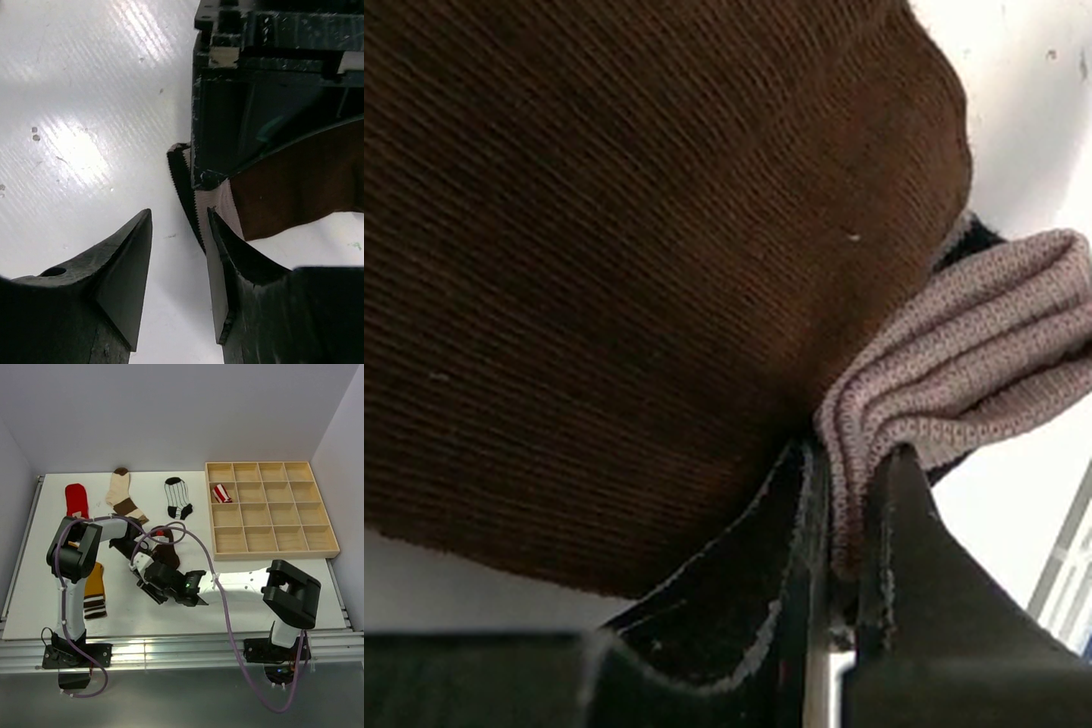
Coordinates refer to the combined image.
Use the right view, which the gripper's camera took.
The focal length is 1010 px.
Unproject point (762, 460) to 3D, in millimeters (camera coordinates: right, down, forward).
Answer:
(5, 13, 133)

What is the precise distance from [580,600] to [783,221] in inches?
2.08

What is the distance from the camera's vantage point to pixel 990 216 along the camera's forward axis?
174 mm

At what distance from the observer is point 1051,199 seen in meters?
0.189

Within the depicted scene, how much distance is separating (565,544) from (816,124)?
0.181 feet

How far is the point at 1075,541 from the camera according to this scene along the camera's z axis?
291 millimetres

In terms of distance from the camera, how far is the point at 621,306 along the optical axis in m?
0.106

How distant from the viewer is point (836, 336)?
13.3 centimetres

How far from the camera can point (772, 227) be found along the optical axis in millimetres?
117

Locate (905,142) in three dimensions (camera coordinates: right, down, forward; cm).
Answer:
(2.4, -2.9, 13.1)

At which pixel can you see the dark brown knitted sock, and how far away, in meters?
[470, 103], 0.086 meters

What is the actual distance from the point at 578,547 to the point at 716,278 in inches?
1.33

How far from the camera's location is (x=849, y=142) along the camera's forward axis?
122 mm

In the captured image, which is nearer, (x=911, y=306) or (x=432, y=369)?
(x=432, y=369)

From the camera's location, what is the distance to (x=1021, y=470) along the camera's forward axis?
235 mm

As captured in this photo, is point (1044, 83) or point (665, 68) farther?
point (1044, 83)

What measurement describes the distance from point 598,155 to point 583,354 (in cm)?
2.1

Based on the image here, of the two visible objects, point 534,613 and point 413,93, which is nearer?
point 413,93
